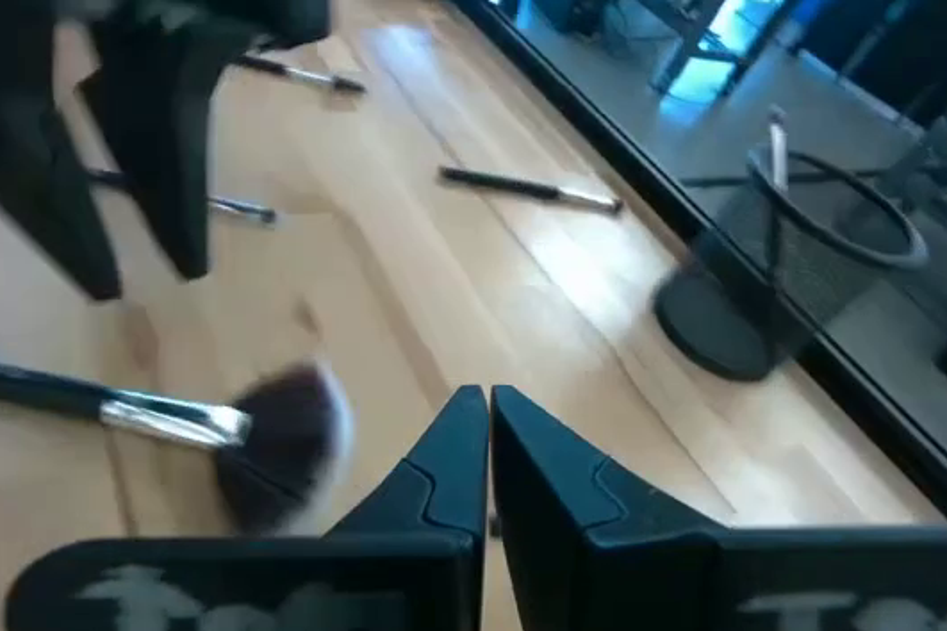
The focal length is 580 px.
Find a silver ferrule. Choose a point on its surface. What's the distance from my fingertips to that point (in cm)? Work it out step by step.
Where the fingertips would meet: pixel (498, 414), depth ≈ 10.9 cm
Silver ferrule: pixel (186, 421), depth ≈ 20.3 cm
Ahead = object depth − fingertip depth = 20.3 − 10.9 = 9.4 cm
Right of the fingertips ≈ -10.0 cm
Down from the fingertips ≈ 1.9 cm
Distance = √(ahead² + right² + down²) = √(9.4² + (-10.0)² + 1.9²) = 13.9 cm
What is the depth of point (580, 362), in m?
0.291
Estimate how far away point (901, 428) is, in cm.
31.0
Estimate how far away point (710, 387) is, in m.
0.309
